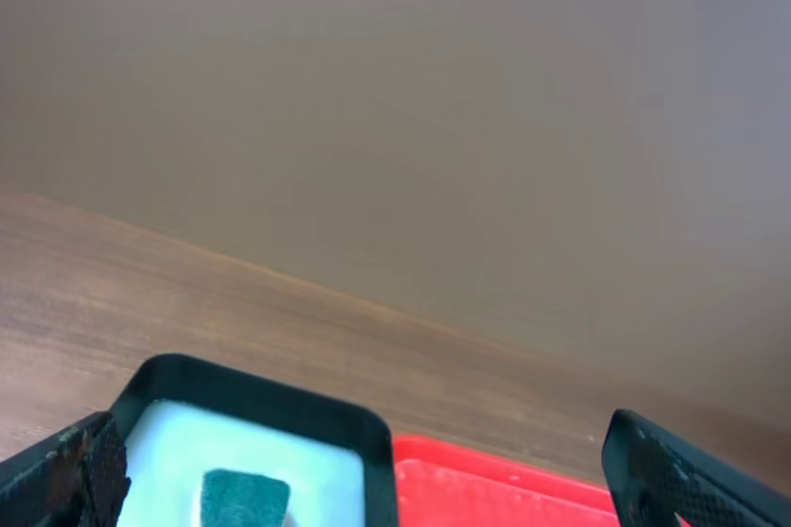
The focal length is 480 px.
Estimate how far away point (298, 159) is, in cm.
57.9
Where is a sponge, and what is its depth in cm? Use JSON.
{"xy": [243, 498], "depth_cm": 27.8}
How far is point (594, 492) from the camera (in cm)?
42.6
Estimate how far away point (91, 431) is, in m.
0.086
